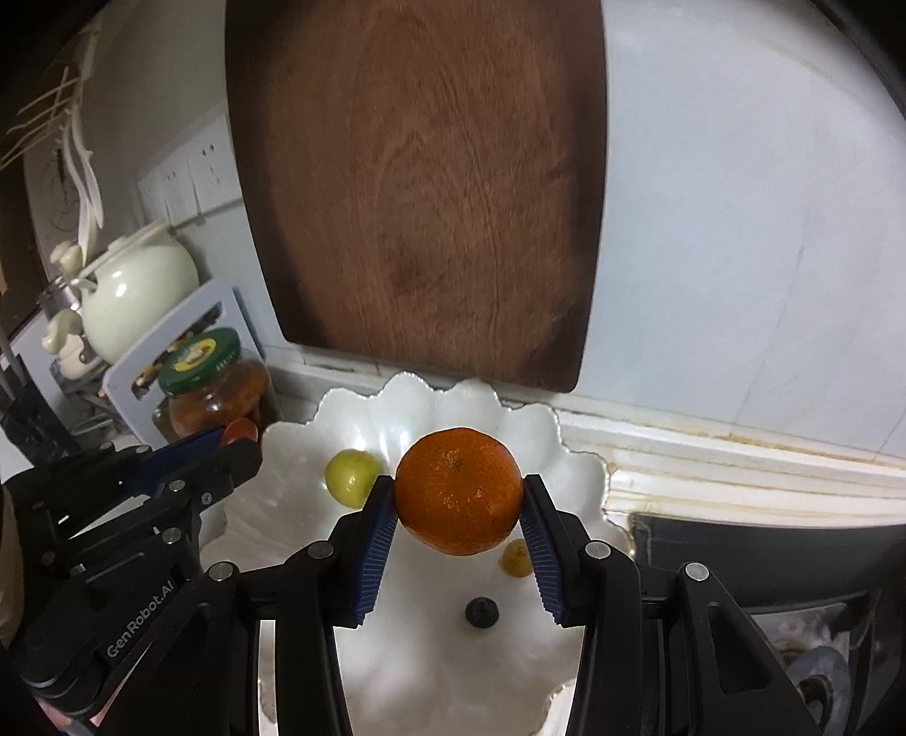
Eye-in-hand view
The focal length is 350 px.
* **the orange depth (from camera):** 4 inches
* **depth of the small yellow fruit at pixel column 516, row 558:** 8 inches
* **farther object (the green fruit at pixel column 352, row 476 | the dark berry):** The green fruit
